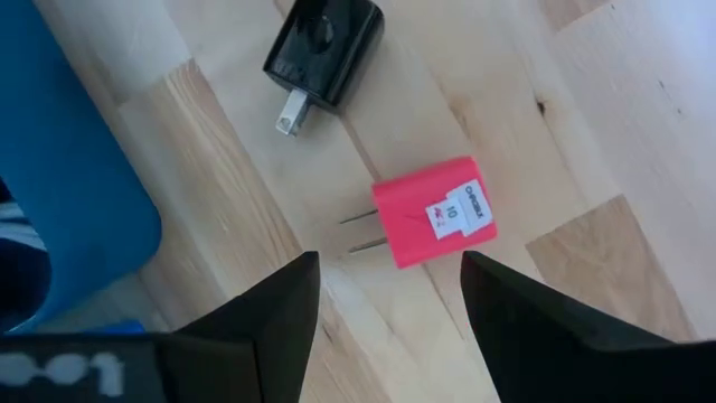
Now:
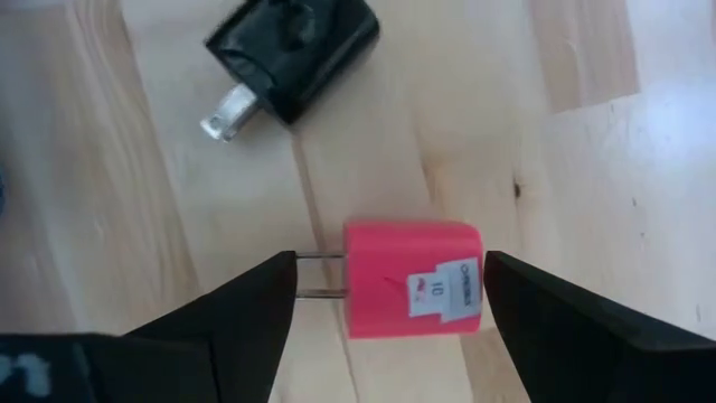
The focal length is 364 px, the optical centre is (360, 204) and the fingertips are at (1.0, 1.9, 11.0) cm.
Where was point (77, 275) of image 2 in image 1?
[219, 264]
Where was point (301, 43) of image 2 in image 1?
[327, 43]
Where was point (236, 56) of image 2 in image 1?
[285, 69]
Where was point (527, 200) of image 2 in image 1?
[553, 113]
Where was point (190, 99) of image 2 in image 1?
[262, 114]
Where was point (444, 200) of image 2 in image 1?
[479, 134]
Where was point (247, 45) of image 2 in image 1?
[290, 59]
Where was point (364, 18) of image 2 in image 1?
[370, 7]
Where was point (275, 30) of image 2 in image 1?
[307, 41]
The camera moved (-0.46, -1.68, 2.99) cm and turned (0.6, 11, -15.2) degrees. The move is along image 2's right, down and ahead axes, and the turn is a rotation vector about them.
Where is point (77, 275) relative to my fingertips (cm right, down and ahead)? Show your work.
In image 1: (219, 264)
Lens distortion: small
With the camera's turn undone = (219, 264) rotated by (-0.6, -11, 15.2) degrees = (118, 221)
Shift in y = 221 - 275 = -54 px
Pixels from centre = 221 - 204 = 17 px
Depth = (focal length * move down - pixels from centre * move ahead) / shift = (364 * (-1.68) - 17 * 2.99) / (-54) = (-611.52 - 50.83) / (-54) = -662.35 / (-54) = 12.3 cm
Right of the camera = (x - centre x) * depth / focal length = (77 - 360) * 12.3 / 364 = -9.6 cm
Down from the camera = (y - centre y) * depth / focal length = (275 - 204) * 12.3 / 364 = 2.4 cm
Offset = (right, down, depth) - fingertips = (-9.6, 2.4, 12.3) - (1.0, 1.9, 11.0) = (-10.6, 0.5, 1.3) cm
Is that point where the fingertips would close? no
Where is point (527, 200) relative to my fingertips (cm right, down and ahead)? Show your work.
In image 1: (553, 113)
Lens distortion: small
With the camera's turn undone = (553, 113) rotated by (-0.6, -11, 15.2) degrees = (486, 165)
Shift in x = 486 - 527 = -41 px
Pixels from centre = 486 - 360 = 126 px
Depth = (focal length * move right - pixels from centre * move ahead) / shift = (364 * (-0.46) - 126 * 2.99) / (-41) = (-167.44 - 376.74) / (-41) = -544.18 / (-41) = 13.3 cm
Right of the camera = (x - centre x) * depth / focal length = (527 - 360) * 13.3 / 364 = 6.1 cm
Down from the camera = (y - centre y) * depth / focal length = (200 - 204) * 13.3 / 364 = -0.1 cm
Offset = (right, down, depth) - fingertips = (6.1, -0.1, 13.3) - (1.0, 1.9, 11.0) = (5.1, -2.0, 2.3) cm
Is that point where the fingertips would close? no
